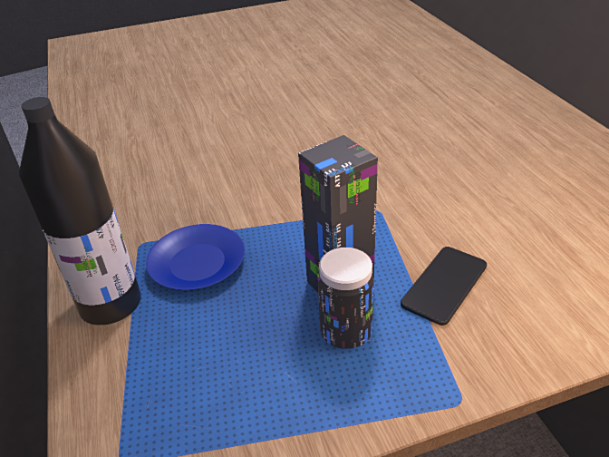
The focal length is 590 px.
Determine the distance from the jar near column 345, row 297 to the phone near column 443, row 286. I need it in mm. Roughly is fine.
roughly 196 millimeters
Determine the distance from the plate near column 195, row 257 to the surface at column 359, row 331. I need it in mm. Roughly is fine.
roughly 302 millimeters
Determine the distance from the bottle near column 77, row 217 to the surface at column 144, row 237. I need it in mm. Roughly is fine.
roughly 258 millimeters
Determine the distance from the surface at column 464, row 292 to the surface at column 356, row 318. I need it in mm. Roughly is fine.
roughly 184 millimeters
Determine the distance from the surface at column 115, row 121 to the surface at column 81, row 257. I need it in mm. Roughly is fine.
roughly 606 millimeters
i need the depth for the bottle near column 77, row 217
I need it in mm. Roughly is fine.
roughly 693 millimeters
